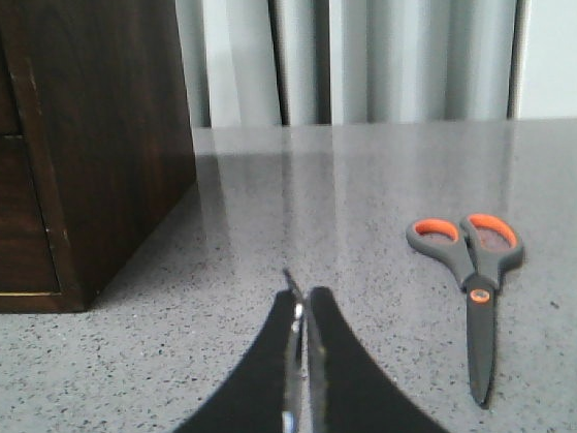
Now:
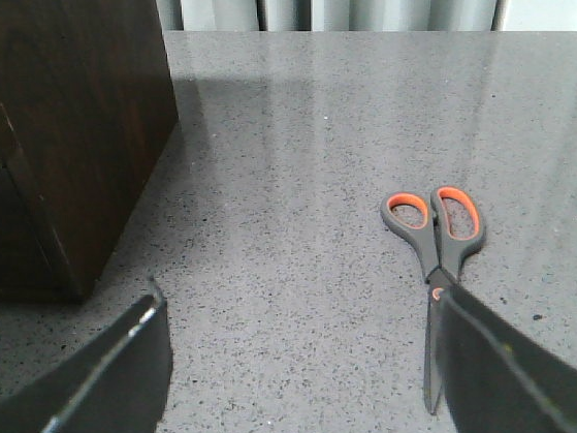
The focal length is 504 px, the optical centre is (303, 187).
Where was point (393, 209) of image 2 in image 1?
[420, 234]
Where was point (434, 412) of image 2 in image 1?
[485, 403]
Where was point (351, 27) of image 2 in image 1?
[369, 120]
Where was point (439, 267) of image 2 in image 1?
[475, 274]
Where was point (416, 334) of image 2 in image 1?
[456, 335]
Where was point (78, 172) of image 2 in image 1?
[92, 167]
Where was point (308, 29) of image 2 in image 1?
[328, 122]
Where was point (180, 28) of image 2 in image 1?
[207, 125]
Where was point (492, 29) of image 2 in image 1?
[508, 116]
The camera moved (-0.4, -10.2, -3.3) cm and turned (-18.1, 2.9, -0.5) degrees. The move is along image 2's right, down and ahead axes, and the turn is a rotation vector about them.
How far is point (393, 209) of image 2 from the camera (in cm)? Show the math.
Same point in image 1: (420, 234)
Lens distortion: small
With the camera's turn undone = (420, 234) rotated by (18.1, -2.9, 0.5) degrees = (396, 74)
Disparity in y = 74 - 209 = -135 px
Pixels from centre = 74 - 187 = -113 px
Depth = (focal length · move down - pixels from centre · move ahead) / disparity = (504 · (-10.2) - (-113) · (-3.3)) / (-135) = (-5140.8 - 372.9) / (-135) = -5513.7 / (-135) = 40.8 cm
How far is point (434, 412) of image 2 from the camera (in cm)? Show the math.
Same point in image 1: (485, 403)
Lens distortion: small
With the camera's turn undone = (485, 403) rotated by (18.1, -2.9, 0.5) degrees = (443, 231)
Disparity in y = 231 - 412 = -181 px
Pixels from centre = 231 - 187 = 44 px
Depth = (focal length · move down - pixels from centre · move ahead) / disparity = (504 · (-10.2) - 44 · (-3.3)) / (-181) = (-5140.8 - (-145.2)) / (-181) = -4995.6 / (-181) = 27.6 cm
